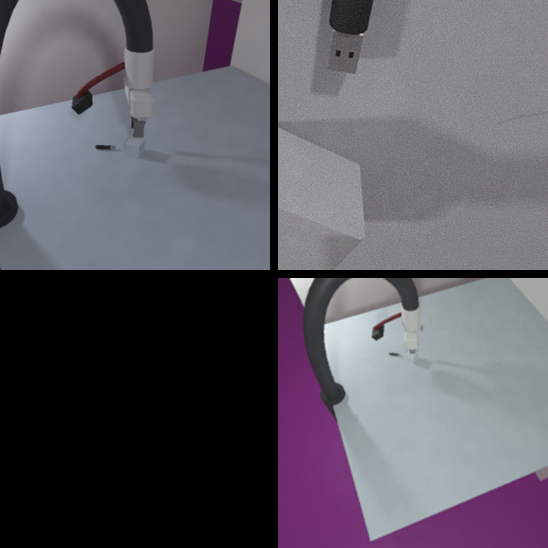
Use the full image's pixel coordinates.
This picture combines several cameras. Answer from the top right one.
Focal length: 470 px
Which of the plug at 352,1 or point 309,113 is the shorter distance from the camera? That's the plug at 352,1.
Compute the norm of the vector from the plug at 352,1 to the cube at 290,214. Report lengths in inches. I'd say 2.3 inches.
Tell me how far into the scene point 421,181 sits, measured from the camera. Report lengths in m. The camera is 0.168 metres from point 421,181.
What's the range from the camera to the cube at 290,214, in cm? I'd estimate 12.3 centimetres.
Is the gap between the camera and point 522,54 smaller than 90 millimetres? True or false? false
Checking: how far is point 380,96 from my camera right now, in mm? Maybe 145 millimetres.
